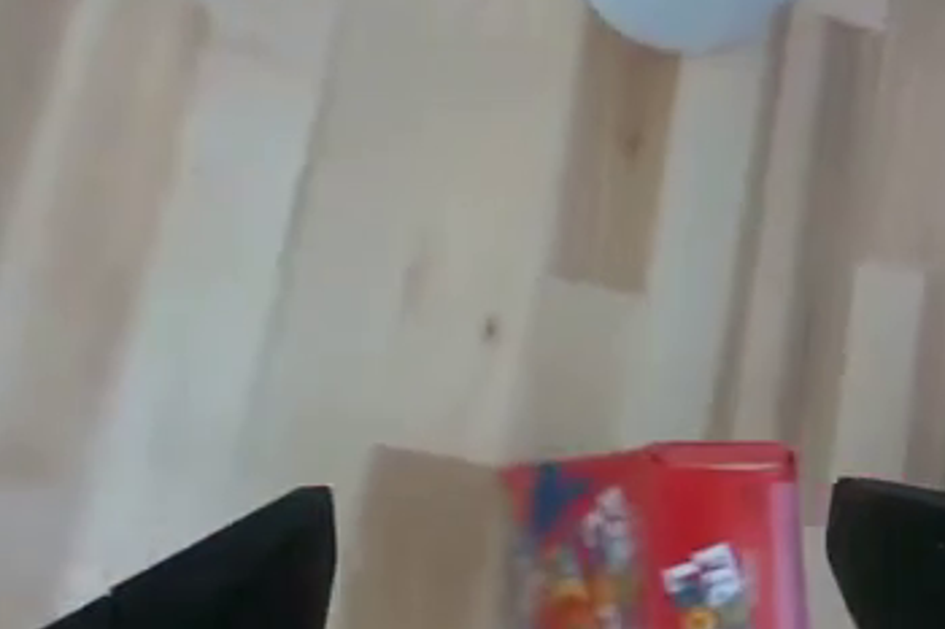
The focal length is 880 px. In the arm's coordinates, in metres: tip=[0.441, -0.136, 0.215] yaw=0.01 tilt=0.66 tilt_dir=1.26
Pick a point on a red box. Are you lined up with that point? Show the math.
Red box: pixel (657, 565)
Spot straight below the gripper: (387, 585)
Error right in the picture ≈ 0.046 m
Error up in the picture ≈ 0.001 m
Picture right, in the arm's axes = (cos(yaw), sin(yaw)) = (cos(0.01), sin(0.01)) = (1.000, 0.010)
Picture up, in the arm's axes = (-sin(yaw), cos(yaw)) = (-0.010, 1.000)
Move = error right · picture right + error up · picture up = 0.046 · (1.000, 0.010) + 0.001 · (-0.010, 1.000) = (0.046, 0.001) m
Goal = tip + move = (0.441, -0.136) + (0.046, 0.001) = (0.487, -0.135) m
Length of the move = √(0.046² + 0.001²) = 0.046 m
Lined up (within 0.02 m)? 0.046 ≥ 0.02, so no
